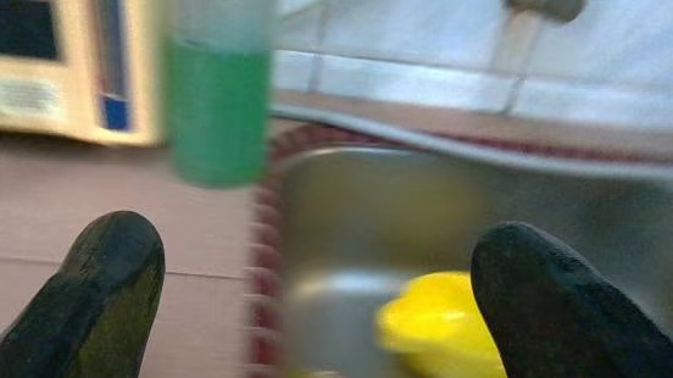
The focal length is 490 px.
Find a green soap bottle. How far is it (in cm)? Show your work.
Pixel: (218, 66)
Edges: (168, 60), (272, 60)
Span in pixels = 272 - 168 = 104 px
Actual span ~ 5.5 cm
Depth = focal length * actual span / span in pixels = 490 * 5.5 / 104 = 25.9 cm
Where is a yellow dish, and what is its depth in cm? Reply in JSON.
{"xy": [443, 329], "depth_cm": 36.7}
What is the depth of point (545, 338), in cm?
7.7
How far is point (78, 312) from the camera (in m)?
0.066
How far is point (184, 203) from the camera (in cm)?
28.1
